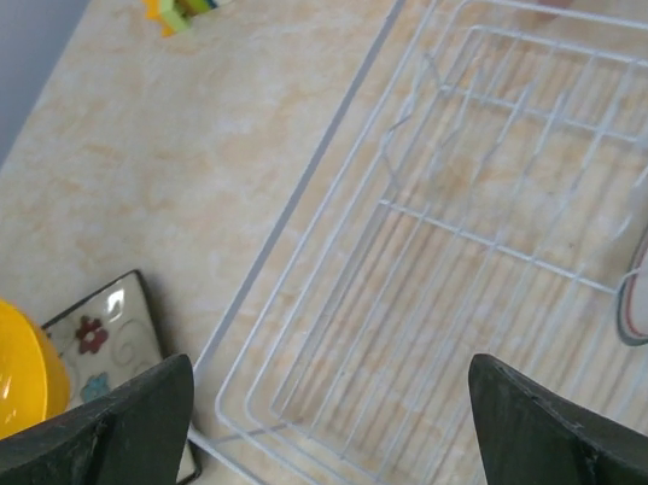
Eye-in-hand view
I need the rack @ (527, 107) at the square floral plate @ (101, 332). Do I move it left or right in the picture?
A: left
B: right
A
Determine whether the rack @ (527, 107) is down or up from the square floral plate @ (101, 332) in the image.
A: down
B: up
B
